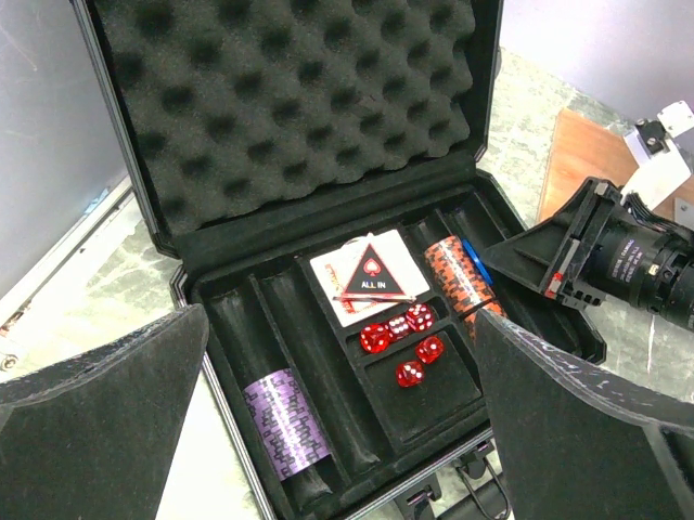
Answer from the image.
Query: Exercise: find the lateral displacement from the fingertips to the purple chip roll at (280, 412).
a) 48 mm left
b) 48 mm right
Result: a
Query: left/right distance from the fingertips to the case at (299, 107)
a) 41 mm left
b) 41 mm right
Result: a
Query: What's the approach distance from the fingertips to the purple chip roll at (280, 412)?
a) 43 mm
b) 89 mm
Result: a
